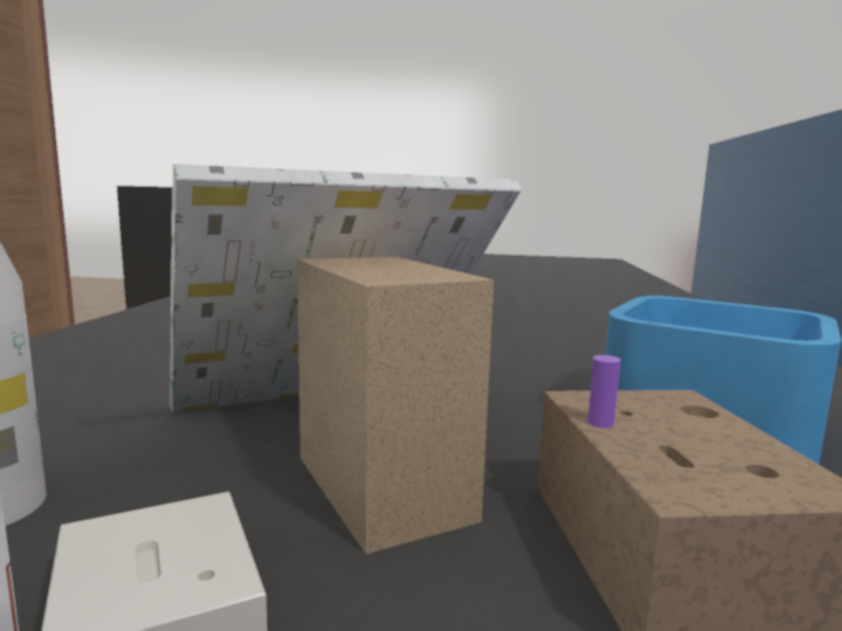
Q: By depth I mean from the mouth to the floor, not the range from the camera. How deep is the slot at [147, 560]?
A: 3mm
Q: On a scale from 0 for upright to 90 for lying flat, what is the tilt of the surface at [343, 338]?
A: 0°
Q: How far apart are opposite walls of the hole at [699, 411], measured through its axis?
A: 15mm
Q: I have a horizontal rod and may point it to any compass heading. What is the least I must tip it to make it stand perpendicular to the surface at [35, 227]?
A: 0°
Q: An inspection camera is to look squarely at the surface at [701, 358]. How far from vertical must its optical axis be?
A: 90°
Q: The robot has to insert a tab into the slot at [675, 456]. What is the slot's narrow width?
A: 6mm
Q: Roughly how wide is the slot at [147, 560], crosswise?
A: 7mm
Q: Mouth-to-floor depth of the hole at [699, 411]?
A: 4mm
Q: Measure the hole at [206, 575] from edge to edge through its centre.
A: 5mm
